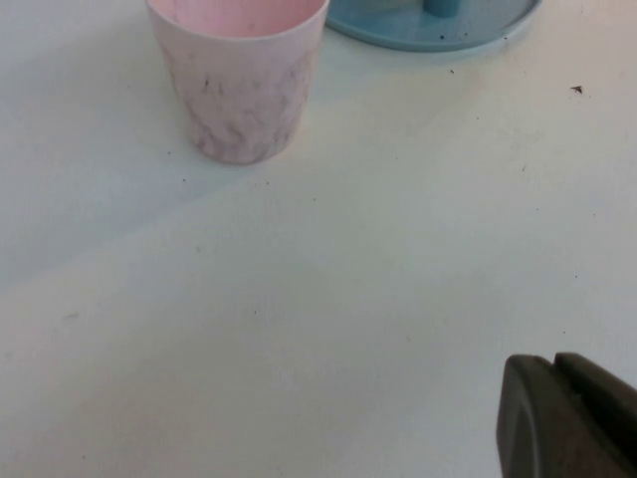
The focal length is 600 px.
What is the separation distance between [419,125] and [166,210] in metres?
0.144

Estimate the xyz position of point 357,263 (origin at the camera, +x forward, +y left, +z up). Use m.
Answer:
(0.280, -0.020, -0.008)

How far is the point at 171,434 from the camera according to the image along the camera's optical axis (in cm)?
23.2

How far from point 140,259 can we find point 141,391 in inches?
2.49

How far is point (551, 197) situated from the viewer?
0.309 metres

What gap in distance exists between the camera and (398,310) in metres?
0.268

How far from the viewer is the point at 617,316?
0.895 feet

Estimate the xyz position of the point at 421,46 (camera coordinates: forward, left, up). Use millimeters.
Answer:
(360, -64, 120)

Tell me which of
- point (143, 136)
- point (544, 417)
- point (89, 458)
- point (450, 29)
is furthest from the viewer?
point (450, 29)

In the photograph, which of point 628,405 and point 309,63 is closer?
point 628,405

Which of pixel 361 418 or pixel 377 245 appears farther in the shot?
pixel 377 245

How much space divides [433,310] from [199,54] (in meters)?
0.146

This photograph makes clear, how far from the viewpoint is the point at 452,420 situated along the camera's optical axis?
242 mm

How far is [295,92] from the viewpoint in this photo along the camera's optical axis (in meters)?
0.264

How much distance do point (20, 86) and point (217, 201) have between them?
5.55 inches

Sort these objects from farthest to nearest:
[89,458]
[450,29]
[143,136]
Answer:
[450,29], [143,136], [89,458]

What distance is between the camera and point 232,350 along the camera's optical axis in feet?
0.829

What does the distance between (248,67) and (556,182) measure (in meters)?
0.176

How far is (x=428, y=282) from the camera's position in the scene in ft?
0.908

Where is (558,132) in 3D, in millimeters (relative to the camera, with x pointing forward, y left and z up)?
(335, -135, 63)

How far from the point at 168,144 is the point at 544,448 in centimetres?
27.0

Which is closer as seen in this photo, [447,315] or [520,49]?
[447,315]

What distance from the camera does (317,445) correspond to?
0.764ft
